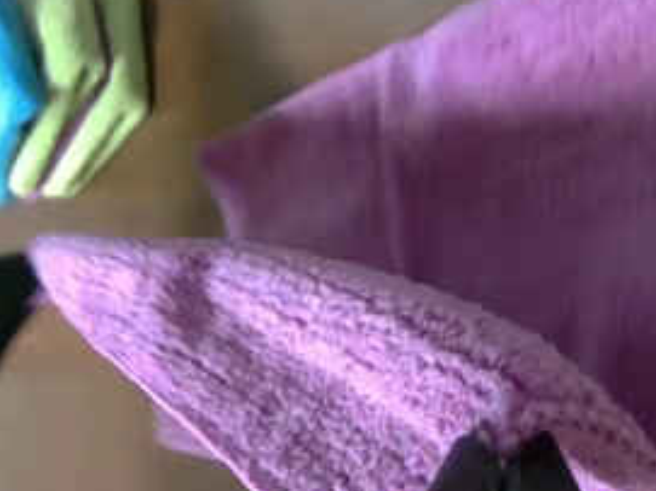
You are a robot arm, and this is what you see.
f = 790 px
[INFO] depth reading for the spot at pixel (526, 71): 21.7 centimeters
[INFO] depth reading for the spot at pixel (114, 172): 57.8 centimeters
[INFO] depth reading for the spot at pixel (415, 143): 25.9 centimeters
[INFO] depth reading for the spot at pixel (61, 472): 64.5 centimeters
[INFO] depth reading for the spot at pixel (608, 81): 19.2 centimeters
[INFO] depth reading for the spot at pixel (303, 172): 32.4 centimeters
